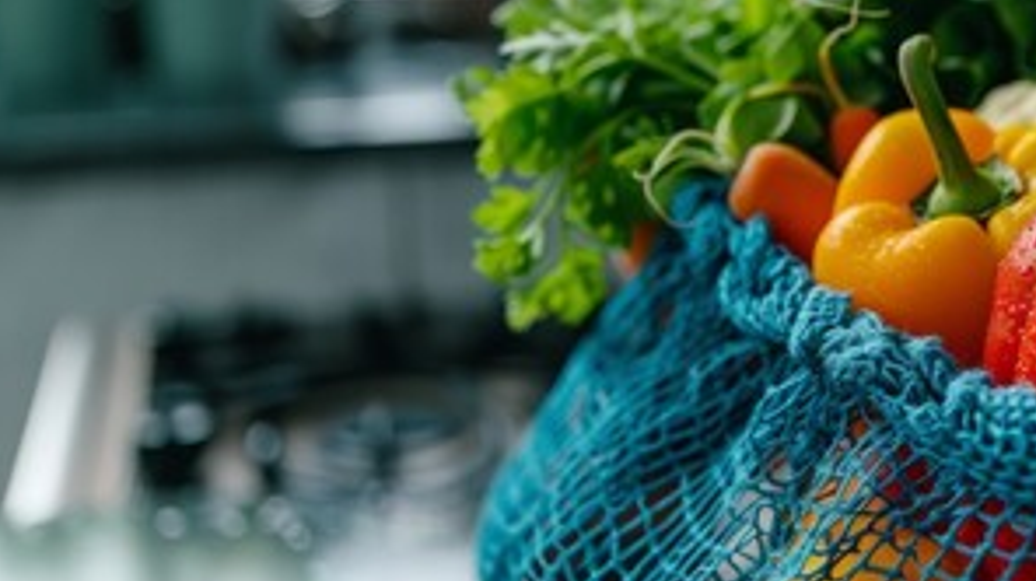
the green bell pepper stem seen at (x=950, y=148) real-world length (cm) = 5
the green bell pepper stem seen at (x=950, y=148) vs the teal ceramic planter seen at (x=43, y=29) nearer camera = green bell pepper stem
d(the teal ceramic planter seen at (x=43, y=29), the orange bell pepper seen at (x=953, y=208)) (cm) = 144
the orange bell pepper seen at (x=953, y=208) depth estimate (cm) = 80
